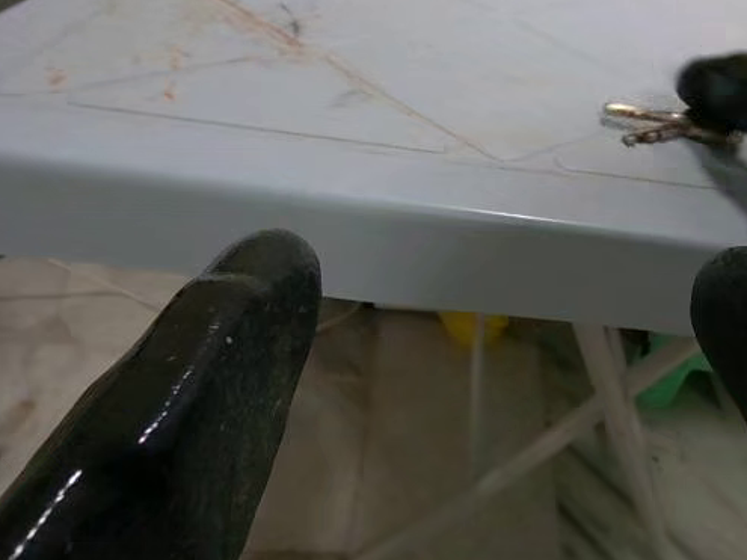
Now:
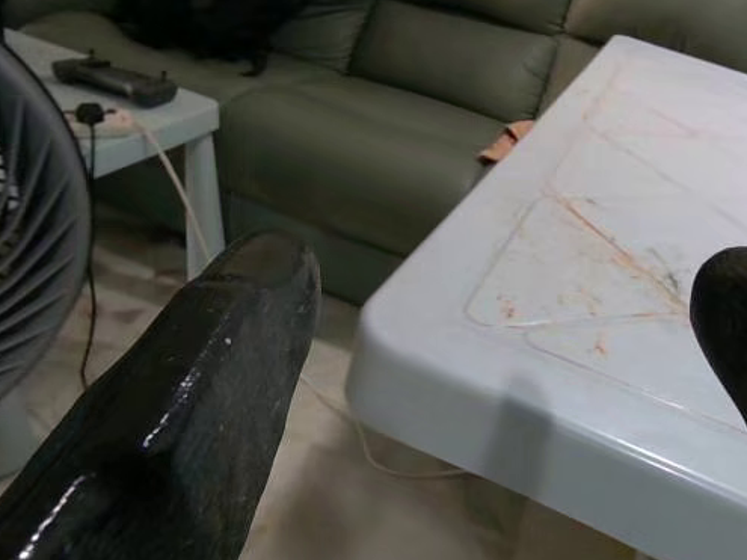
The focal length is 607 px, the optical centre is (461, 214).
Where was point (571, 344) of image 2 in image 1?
[128, 96]
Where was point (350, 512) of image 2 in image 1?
hidden
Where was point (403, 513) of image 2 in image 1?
hidden
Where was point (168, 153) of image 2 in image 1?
out of view
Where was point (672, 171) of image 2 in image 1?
out of view
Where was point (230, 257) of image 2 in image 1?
on the gripper
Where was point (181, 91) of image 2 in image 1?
out of view
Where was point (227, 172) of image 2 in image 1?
out of view
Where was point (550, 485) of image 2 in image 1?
[111, 240]
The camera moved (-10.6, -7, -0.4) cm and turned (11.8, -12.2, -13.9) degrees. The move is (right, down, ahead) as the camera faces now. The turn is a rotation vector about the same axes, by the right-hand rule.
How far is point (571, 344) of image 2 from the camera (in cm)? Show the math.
In image 1: (128, 96)
Lens distortion: small
Corrected for the turn = (128, 96) rotated by (-11.8, 12.2, 13.9) degrees = (305, 173)
Shift in x = 305 - 571 = -266 px
Pixels from centre = 305 - 461 = -156 px
Depth = (focal length × move right - pixels from centre × move ahead) / shift = (607 × (-10.6) - (-156) × (-0.4)) / (-266) = (-6434.2 - 62.4) / (-266) = -6496.6 / (-266) = 24.4 cm
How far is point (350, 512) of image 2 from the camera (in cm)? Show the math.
In image 1: hidden, so can't triangulate
Depth by eye ≈ 88.9 cm
